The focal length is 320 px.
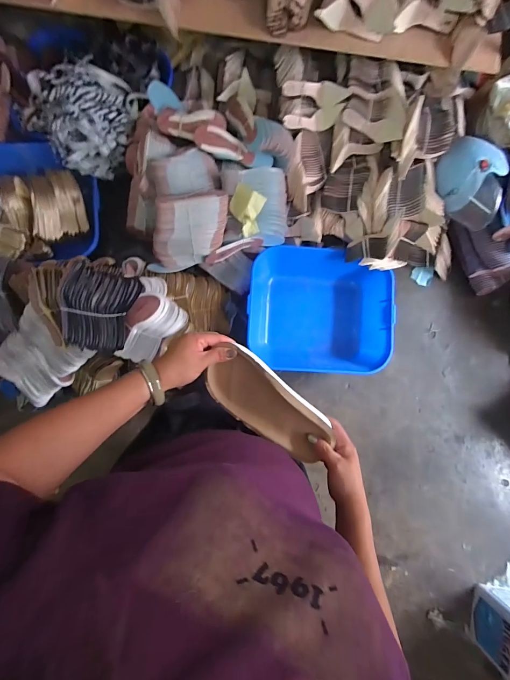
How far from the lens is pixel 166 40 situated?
1390mm

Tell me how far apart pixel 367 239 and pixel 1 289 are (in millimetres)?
1308

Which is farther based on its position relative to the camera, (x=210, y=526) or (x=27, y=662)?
(x=210, y=526)

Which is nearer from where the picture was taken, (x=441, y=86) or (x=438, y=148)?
(x=438, y=148)

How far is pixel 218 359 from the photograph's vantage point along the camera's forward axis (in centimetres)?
47.7

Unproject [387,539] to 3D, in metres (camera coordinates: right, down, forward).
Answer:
(0.593, 0.898, 1.417)

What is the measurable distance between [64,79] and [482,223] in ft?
5.652

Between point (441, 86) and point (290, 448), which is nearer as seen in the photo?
point (290, 448)

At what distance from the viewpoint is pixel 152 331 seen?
1.025 metres

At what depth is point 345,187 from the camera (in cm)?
124.8

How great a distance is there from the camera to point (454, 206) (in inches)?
49.59

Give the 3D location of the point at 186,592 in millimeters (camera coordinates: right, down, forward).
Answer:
(-41, 149, 187)

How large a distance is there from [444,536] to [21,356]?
1.854m

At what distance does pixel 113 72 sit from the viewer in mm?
1271

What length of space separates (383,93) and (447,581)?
2.000 meters

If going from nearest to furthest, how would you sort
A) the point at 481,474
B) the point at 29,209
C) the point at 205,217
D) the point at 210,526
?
the point at 210,526
the point at 205,217
the point at 29,209
the point at 481,474

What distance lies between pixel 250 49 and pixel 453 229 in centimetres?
122.4

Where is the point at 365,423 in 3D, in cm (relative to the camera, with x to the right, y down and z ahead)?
(50.5, 38.0, 144.1)

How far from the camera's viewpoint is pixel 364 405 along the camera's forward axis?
144.7 centimetres

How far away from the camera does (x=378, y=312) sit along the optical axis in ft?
4.495

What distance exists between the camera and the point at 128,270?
3.704 feet

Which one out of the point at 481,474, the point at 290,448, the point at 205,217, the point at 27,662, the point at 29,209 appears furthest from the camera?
the point at 481,474

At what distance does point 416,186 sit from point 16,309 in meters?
1.498
